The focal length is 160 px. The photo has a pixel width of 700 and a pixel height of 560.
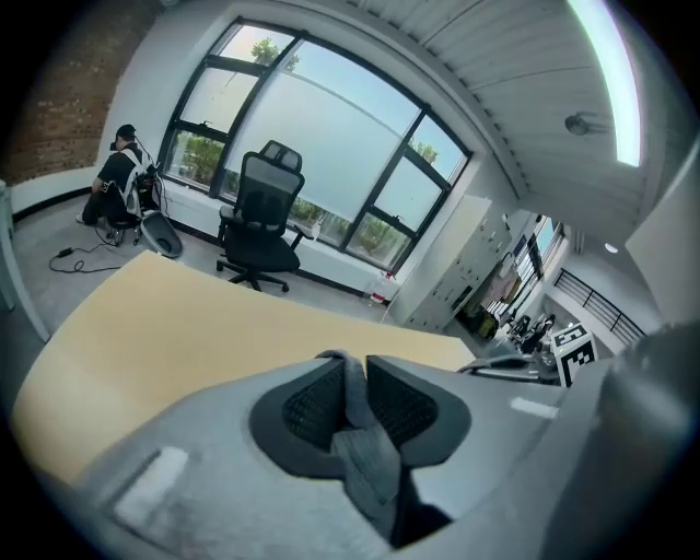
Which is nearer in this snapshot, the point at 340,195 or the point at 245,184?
the point at 245,184

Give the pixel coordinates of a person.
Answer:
(121, 185)

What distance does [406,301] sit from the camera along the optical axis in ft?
6.60

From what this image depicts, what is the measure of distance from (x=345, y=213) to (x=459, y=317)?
2.60 m

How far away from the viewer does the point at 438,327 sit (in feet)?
7.16

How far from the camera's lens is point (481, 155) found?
1545 mm

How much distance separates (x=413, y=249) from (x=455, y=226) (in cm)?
66.8

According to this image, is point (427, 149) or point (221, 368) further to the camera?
point (427, 149)

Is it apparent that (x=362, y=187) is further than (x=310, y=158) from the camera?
Yes

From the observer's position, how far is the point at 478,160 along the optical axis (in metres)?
1.59

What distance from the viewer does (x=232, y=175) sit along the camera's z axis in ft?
4.60

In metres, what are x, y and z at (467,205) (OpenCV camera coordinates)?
(1.346, -0.822, 1.609)

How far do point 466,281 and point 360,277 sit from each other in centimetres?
134.5

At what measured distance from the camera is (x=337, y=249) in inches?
80.36

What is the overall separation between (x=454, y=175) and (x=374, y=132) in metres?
1.23

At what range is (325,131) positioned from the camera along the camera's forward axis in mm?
1401

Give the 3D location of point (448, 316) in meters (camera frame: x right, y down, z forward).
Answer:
(1.381, 0.588, 2.118)

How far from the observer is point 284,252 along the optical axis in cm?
116.1
